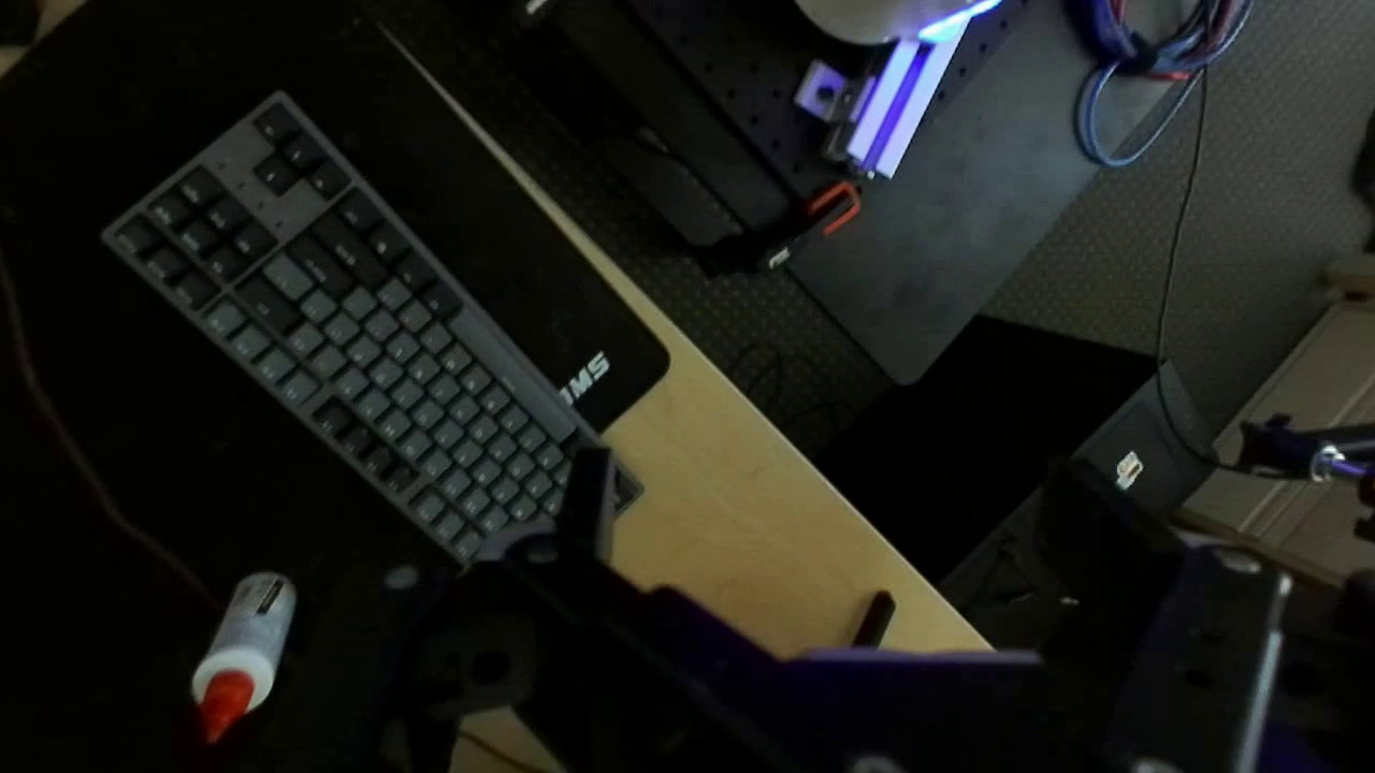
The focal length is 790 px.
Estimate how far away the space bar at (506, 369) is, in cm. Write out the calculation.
Actual span ≈ 11.2 cm
Endpoints: (455, 319), (571, 434)
Span in the image = √((571 - 455)² + (434 - 319)²) = 163 px
Depth = focal length × actual span / span in the image = 790 × 11.2 / 163 = 54.3 cm
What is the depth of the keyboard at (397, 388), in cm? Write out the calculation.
Actual span ≈ 30.6 cm
Endpoints: (190, 162), (520, 522)
Span in the image = √((520 - 190)² + (522 - 162)²) = 488 px
Depth = focal length × actual span / span in the image = 790 × 30.6 / 488 = 49.5 cm
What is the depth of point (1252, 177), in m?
1.79
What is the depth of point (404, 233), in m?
0.51
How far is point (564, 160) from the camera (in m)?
1.31
